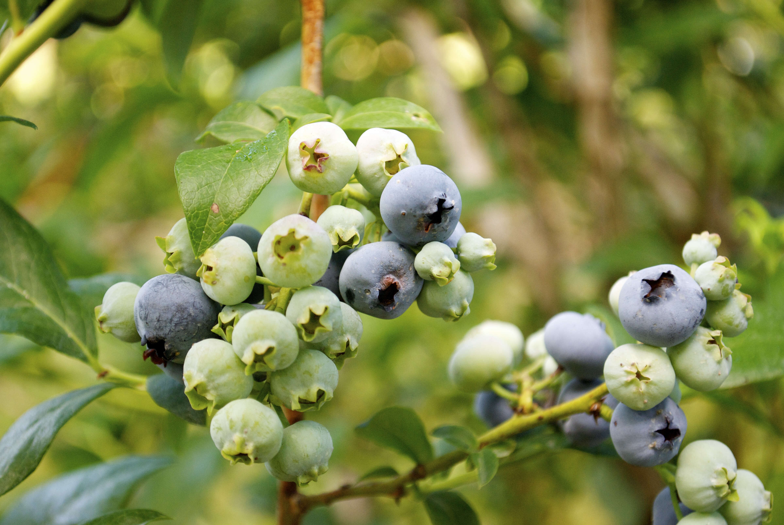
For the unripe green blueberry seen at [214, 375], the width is 12 millimeters.
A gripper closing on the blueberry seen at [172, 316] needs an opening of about 16 millimeters.
